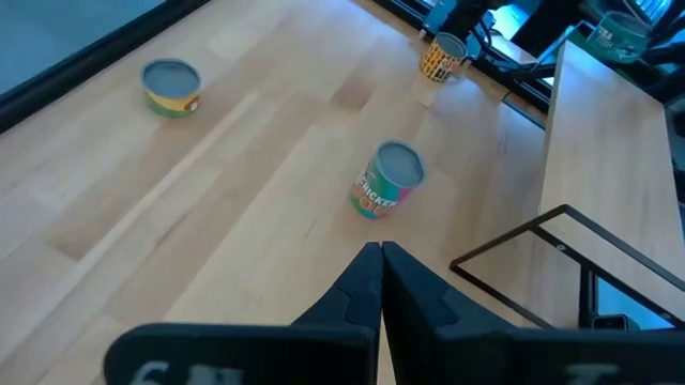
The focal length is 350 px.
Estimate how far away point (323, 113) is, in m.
0.51
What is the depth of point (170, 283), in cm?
33.6
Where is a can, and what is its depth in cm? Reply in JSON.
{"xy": [393, 175], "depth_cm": 39.4}
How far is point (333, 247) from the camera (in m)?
0.41
